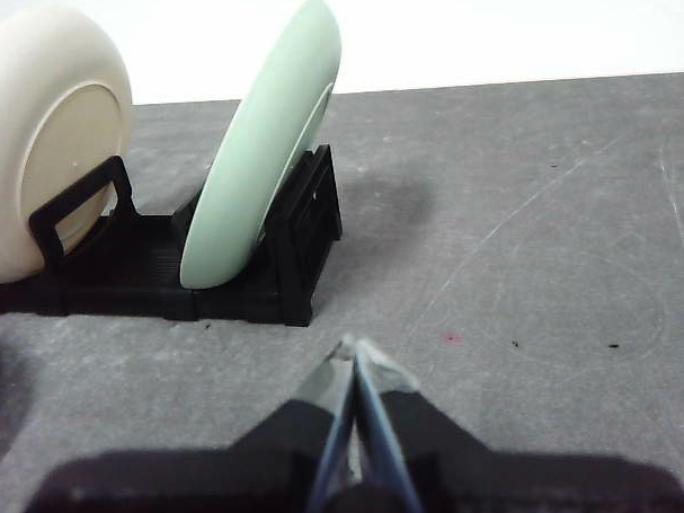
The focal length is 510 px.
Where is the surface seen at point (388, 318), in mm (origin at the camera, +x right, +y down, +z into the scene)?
(30, 40, 328)

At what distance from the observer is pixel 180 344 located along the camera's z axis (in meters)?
0.332

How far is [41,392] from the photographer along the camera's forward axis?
30.9 centimetres

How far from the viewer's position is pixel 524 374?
275 mm

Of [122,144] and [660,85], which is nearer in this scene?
[122,144]

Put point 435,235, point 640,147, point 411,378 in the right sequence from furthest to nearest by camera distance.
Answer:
1. point 640,147
2. point 435,235
3. point 411,378

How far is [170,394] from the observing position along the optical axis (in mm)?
297

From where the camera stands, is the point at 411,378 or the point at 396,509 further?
the point at 411,378

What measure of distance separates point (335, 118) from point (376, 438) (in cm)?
61.4

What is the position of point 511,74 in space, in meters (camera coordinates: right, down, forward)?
(0.232, -0.249, 0.692)

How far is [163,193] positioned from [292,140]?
12.41 inches

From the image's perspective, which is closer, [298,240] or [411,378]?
[411,378]

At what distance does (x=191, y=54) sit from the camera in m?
0.769

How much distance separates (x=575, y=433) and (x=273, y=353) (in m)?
0.172

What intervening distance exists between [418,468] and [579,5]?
28.14 inches

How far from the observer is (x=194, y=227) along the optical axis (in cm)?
25.2

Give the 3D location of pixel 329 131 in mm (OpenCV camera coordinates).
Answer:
(-15, -156, 631)

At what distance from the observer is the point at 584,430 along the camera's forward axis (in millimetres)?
242

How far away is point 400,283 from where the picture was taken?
0.357 meters

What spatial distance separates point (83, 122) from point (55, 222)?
72 mm

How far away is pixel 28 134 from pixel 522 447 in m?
0.320

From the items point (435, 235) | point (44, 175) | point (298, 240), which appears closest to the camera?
point (298, 240)

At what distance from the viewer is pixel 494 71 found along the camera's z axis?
693 mm
